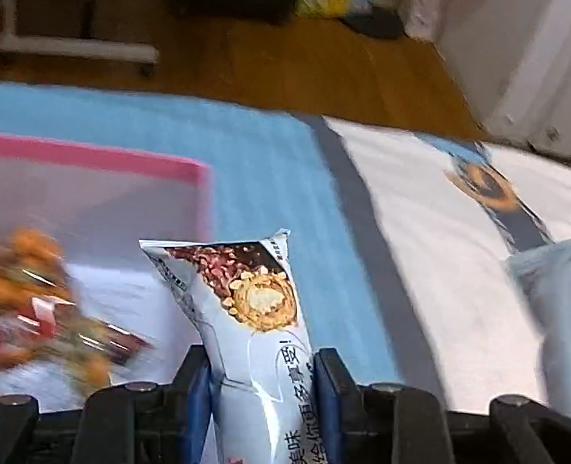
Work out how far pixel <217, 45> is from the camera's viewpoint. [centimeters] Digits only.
144.7
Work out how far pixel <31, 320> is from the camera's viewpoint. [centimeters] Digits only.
29.1
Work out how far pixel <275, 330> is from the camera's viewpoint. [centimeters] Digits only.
14.4
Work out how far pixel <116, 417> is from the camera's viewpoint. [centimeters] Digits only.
9.2
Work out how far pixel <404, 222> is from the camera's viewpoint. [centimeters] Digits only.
49.4
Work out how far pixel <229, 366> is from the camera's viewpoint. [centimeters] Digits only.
13.8
